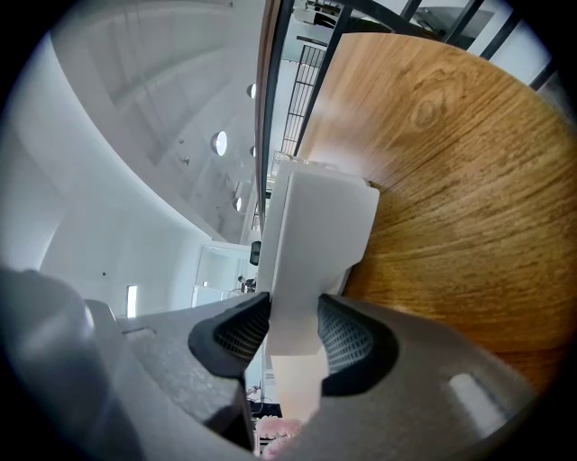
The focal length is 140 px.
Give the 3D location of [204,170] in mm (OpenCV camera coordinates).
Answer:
(-2808, -1881, 3787)

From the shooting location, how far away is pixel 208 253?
317.9cm

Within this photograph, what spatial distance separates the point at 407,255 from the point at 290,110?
6424 mm

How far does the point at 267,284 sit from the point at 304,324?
1.94 inches

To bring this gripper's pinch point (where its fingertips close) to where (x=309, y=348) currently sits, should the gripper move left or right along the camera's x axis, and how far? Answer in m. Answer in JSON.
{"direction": "right", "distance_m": 0.025}

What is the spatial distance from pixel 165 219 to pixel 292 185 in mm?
3214

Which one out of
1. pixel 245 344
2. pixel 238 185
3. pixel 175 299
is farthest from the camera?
pixel 238 185

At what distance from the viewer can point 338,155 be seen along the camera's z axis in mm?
184

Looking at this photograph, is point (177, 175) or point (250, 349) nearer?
point (250, 349)

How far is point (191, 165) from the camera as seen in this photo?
309.4 cm

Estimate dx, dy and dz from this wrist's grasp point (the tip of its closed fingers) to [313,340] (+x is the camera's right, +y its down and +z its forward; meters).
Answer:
(0.028, 0.054, 0.001)

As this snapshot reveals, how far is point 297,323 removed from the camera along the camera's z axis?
103 millimetres

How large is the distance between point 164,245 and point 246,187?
13.691 ft

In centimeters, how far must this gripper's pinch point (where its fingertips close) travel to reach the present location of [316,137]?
35.6

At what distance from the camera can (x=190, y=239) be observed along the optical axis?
2.791 metres

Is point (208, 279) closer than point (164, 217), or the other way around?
point (164, 217)

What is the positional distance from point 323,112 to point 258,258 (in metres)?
1.856

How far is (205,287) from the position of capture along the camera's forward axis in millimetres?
2682

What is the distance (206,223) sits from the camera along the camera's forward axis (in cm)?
250.7

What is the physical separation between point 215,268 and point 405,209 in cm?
423.7

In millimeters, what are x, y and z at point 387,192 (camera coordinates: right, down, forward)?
(76, -29, 94)

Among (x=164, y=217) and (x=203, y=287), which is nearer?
(x=164, y=217)

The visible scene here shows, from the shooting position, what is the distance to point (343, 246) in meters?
0.097

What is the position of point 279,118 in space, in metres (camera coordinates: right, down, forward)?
(-0.456, -4.481, 4.647)

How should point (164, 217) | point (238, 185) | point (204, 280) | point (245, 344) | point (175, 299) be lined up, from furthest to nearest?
point (238, 185)
point (204, 280)
point (175, 299)
point (164, 217)
point (245, 344)

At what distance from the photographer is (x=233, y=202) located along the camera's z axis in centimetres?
555.8

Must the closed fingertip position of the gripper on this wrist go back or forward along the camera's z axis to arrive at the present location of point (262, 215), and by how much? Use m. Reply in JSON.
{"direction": "forward", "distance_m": 1.484}
